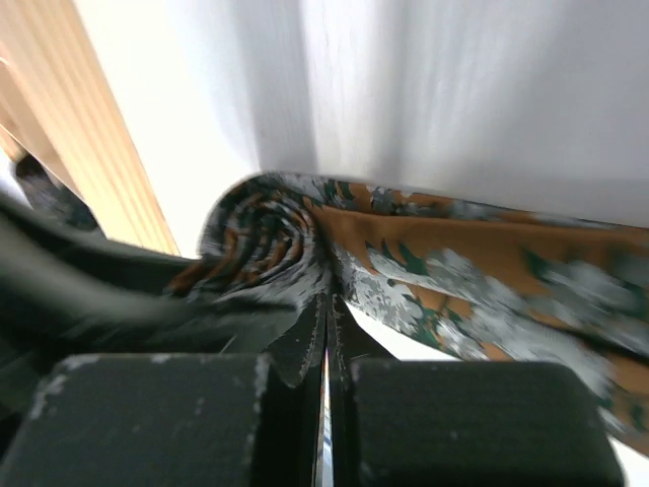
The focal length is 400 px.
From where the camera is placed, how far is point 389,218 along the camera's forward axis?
0.142 m

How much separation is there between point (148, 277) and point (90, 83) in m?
0.199

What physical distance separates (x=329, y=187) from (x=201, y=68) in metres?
0.094

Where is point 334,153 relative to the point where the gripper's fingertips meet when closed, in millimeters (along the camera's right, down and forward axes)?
(6, -58, 7)

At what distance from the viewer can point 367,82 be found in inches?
4.95

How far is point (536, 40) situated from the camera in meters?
0.087

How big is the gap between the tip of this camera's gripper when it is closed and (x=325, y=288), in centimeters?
3.1

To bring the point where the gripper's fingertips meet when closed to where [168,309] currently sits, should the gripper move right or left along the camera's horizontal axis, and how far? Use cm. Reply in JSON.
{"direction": "left", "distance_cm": 4.8}

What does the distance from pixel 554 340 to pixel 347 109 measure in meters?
0.105

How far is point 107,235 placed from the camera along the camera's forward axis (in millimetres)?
323

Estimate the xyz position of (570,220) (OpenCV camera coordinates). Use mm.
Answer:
(66, -9, 101)

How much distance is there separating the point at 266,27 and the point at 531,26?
9.7cm

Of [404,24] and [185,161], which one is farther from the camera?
[185,161]

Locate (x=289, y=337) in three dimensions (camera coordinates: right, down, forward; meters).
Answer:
(-0.009, 0.021, 0.100)

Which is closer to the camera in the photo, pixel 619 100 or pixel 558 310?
pixel 619 100

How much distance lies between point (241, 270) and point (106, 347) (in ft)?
0.205

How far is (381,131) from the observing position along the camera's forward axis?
0.133 meters

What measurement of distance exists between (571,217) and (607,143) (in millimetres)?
21

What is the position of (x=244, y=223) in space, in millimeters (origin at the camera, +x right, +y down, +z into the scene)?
(-36, -14, 174)

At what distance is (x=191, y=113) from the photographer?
0.219 meters

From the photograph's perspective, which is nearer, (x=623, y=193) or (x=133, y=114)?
(x=623, y=193)

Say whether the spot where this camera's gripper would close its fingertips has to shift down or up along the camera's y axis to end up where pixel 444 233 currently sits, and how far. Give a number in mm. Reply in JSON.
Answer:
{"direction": "up", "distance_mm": 24}

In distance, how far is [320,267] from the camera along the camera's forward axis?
0.174 m

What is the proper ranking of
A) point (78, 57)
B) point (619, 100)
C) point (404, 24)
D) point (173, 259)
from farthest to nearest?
point (78, 57), point (173, 259), point (404, 24), point (619, 100)

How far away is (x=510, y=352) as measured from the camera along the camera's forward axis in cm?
13.9

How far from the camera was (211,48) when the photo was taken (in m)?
0.173

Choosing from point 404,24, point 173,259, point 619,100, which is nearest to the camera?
point 619,100
